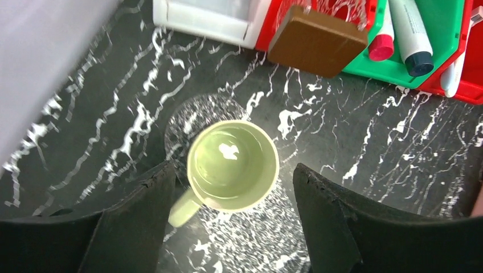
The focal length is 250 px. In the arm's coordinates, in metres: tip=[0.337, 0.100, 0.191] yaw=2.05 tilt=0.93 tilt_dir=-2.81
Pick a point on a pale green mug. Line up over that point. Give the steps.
Pale green mug: at (232, 165)
Going straight down, the gripper lands at: (211, 159)
Error right in the picture ≈ 0.024 m
Error up in the picture ≈ -0.007 m
Picture right, in the arm's axes = (cos(yaw), sin(yaw)) = (cos(2.05), sin(2.05)) = (-0.461, 0.887)
Picture up, in the arm's axes = (-sin(yaw), cos(yaw)) = (-0.887, -0.461)
Move = error right × picture right + error up × picture up = 0.024 × (-0.461, 0.887) + (-0.007) × (-0.887, -0.461) = (-0.005, 0.025) m
Target = tip + move = (0.337, 0.100) + (-0.005, 0.025) = (0.332, 0.125) m
Distance to move = √((-0.005)² + 0.025²) = 0.025 m
Lined up before the move (within 0.02 m)? 0.025 ≥ 0.02, so no
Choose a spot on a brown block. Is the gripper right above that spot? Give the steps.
Brown block: at (316, 41)
Going straight down, the gripper lands at: (211, 159)
Error right in the picture ≈ 0.087 m
Error up in the picture ≈ 0.109 m
Picture right, in the arm's axes = (cos(yaw), sin(yaw)) = (cos(2.05), sin(2.05)) = (-0.461, 0.887)
Picture up, in the arm's axes = (-sin(yaw), cos(yaw)) = (-0.887, -0.461)
Move = error right × picture right + error up × picture up = 0.087 × (-0.461, 0.887) + 0.109 × (-0.887, -0.461) = (-0.137, 0.027) m
Target = tip + move = (0.337, 0.100) + (-0.137, 0.027) = (0.200, 0.127) m
Distance to move = √((-0.137)² + 0.027²) = 0.140 m
Lined up (within 0.02 m)? 0.140 ≥ 0.02, so no
